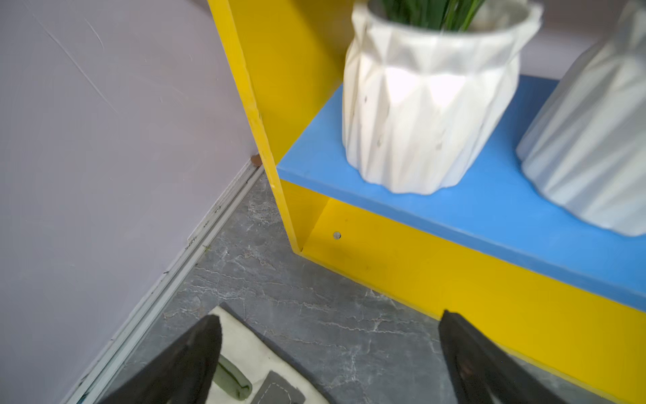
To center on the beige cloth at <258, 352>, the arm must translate left.
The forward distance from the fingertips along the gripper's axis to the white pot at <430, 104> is 0.047 meters.
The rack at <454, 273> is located 0.207 meters from the end effector's fingertips.
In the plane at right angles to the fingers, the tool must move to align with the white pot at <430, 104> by 0.047 meters to the right and 0.077 meters up.
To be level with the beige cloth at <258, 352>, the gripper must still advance 0.067 meters.
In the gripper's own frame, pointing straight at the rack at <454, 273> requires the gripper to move down.
